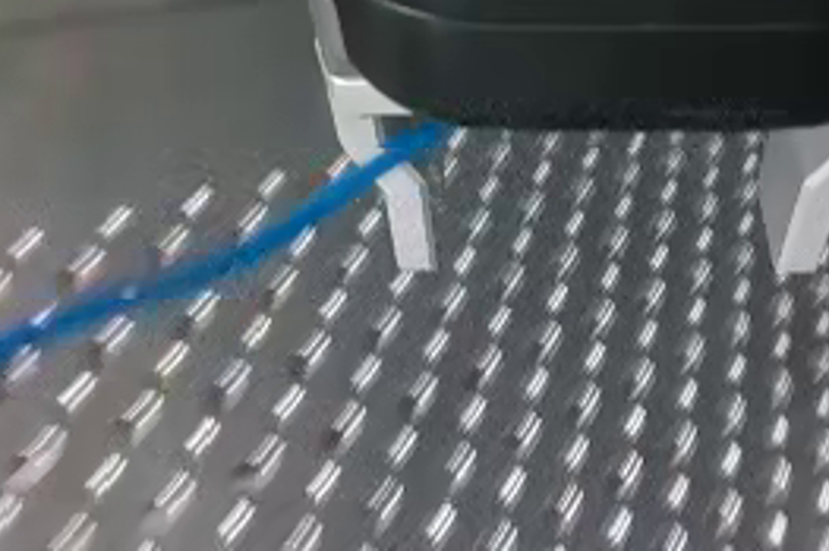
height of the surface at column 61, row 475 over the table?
0.0 centimeters

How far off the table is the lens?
21.0 centimeters

